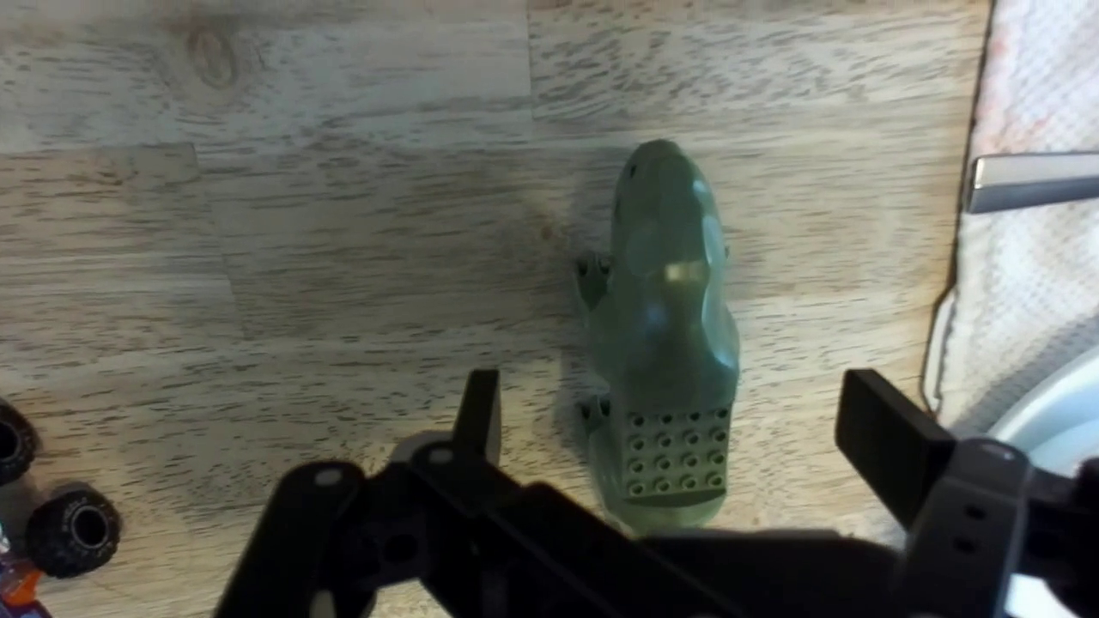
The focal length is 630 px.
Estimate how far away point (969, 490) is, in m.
0.096
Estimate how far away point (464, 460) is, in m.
0.113
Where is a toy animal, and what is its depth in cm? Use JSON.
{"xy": [669, 326], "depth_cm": 15.6}
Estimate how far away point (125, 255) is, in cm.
19.3
